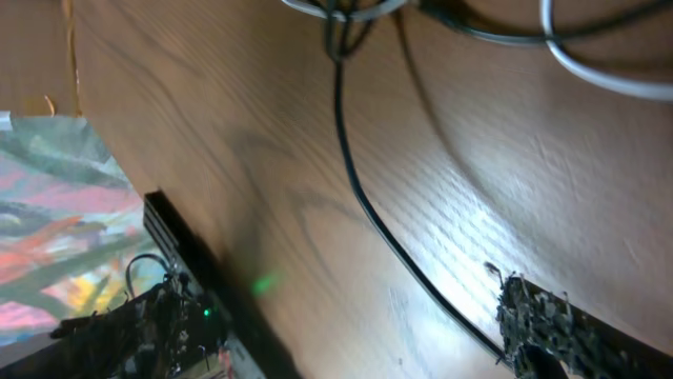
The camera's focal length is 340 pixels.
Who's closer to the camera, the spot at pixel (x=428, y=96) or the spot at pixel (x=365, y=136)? The spot at pixel (x=428, y=96).
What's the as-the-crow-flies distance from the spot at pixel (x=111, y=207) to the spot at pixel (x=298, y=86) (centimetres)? 85.3cm.
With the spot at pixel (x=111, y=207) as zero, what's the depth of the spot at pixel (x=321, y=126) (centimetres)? -64.2cm.
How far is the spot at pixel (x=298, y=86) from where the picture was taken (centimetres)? 25.3cm.
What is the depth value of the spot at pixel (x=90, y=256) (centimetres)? 93.3cm.
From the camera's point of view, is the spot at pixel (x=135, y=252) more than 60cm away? Yes.
